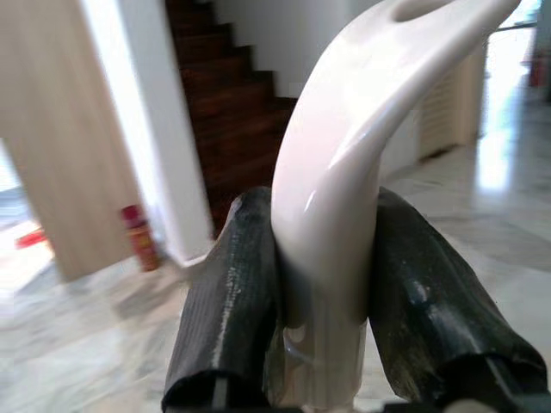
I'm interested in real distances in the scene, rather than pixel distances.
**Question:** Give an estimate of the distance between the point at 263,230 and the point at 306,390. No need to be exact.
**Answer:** roughly 4 centimeters

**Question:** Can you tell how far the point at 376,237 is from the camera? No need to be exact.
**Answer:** roughly 7 centimeters

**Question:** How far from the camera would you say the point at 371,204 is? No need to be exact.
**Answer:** roughly 6 centimeters

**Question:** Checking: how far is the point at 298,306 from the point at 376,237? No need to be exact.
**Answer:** roughly 2 centimeters

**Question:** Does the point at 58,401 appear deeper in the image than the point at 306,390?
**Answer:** yes

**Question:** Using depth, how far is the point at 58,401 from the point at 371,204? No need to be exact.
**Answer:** roughly 114 centimeters

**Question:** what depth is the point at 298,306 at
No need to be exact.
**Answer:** roughly 7 centimeters

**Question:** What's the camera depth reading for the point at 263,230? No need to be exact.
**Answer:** roughly 6 centimeters

